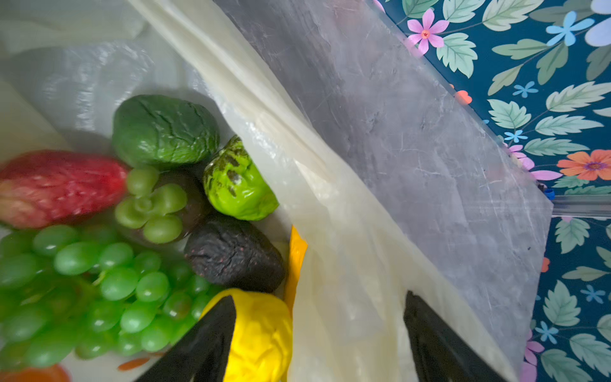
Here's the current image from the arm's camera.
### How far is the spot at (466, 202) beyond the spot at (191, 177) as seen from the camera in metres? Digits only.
0.177

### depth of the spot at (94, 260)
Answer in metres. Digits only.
0.138

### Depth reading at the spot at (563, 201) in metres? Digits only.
0.467

